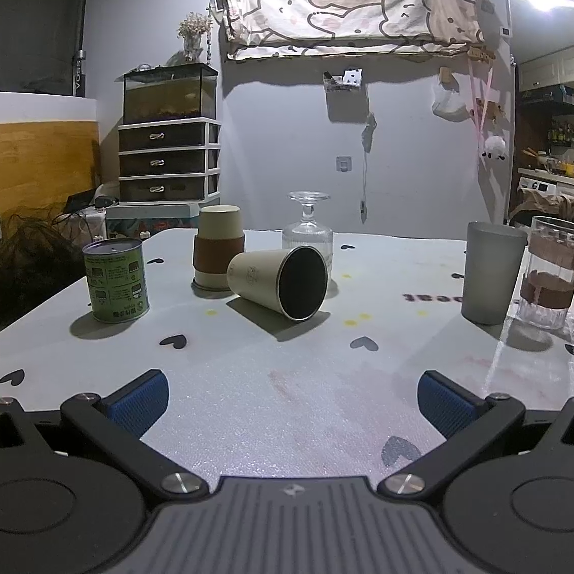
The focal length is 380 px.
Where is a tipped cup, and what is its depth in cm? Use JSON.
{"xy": [277, 281], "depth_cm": 38.8}
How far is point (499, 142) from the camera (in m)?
1.180
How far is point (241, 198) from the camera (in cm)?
140.5
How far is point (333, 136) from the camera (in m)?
1.292
